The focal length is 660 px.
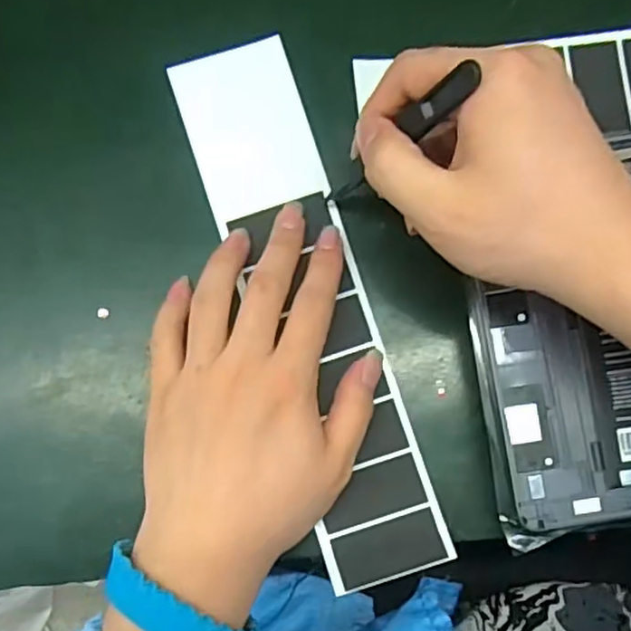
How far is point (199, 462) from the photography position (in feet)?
0.873

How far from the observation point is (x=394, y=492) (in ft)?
0.999

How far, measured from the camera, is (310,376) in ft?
0.946

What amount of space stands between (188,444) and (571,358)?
0.171 meters

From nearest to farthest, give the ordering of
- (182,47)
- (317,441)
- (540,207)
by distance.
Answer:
1. (540,207)
2. (317,441)
3. (182,47)

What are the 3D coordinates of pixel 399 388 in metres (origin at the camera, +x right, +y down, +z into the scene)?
(0.040, 0.036, 0.314)

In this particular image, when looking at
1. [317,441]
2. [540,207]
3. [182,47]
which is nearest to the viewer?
[540,207]

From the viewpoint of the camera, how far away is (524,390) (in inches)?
11.31

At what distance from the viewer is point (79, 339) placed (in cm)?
32.2

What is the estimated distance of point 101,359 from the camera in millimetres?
319

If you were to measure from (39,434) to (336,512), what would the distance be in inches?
5.77

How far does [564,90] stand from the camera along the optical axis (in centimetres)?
23.9

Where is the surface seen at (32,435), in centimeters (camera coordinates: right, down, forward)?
(-13.6, 5.8, 31.0)

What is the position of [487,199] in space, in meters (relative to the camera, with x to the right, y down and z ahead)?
(0.060, -0.039, 0.238)

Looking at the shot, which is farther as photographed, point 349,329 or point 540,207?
point 349,329

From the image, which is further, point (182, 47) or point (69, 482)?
point (182, 47)

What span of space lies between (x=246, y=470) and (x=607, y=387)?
161 millimetres

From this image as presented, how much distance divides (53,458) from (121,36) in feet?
0.699

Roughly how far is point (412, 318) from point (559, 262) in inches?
3.79

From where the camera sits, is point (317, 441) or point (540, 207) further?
point (317, 441)

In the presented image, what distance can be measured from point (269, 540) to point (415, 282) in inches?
5.67

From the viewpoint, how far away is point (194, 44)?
350 millimetres

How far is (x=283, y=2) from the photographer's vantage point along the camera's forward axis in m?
0.358
